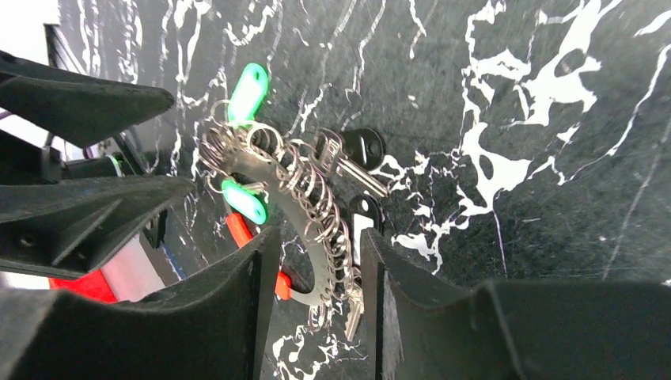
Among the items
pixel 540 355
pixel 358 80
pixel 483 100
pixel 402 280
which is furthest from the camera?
pixel 358 80

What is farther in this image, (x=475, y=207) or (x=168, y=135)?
(x=168, y=135)

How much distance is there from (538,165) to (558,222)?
0.02 metres

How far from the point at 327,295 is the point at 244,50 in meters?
0.16

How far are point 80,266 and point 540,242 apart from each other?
0.753 feet

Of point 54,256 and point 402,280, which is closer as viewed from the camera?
point 402,280

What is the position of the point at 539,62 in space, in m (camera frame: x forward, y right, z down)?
(0.114, 0.068, -0.044)

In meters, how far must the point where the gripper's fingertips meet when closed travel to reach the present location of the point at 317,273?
0.07

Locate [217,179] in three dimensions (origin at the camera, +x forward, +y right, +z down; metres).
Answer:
(0.279, -0.096, -0.012)

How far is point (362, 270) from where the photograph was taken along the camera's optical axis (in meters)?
0.13

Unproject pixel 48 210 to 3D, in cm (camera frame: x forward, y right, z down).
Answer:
(15.6, -13.2, 0.8)

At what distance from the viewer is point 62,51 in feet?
1.74

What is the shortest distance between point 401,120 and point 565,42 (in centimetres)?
6.5

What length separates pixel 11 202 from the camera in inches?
5.83

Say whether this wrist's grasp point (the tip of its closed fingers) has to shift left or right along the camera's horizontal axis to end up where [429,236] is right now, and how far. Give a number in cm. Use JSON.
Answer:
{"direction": "right", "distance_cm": 5.1}

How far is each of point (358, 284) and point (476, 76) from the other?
12.3 centimetres

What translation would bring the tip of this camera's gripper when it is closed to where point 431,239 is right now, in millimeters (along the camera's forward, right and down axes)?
(7, 51, 3)

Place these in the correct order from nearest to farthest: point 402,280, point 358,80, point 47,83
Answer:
point 402,280, point 358,80, point 47,83

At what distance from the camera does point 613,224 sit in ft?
0.36

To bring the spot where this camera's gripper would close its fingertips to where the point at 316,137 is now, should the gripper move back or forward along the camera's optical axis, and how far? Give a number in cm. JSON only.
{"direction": "forward", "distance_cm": 4.1}

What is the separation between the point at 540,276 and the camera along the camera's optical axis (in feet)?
0.42

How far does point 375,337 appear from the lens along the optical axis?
0.324 ft

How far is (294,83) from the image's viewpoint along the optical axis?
195mm

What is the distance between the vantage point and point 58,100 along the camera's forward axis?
7.77 inches

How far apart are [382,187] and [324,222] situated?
47 mm

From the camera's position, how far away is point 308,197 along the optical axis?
0.677 feet
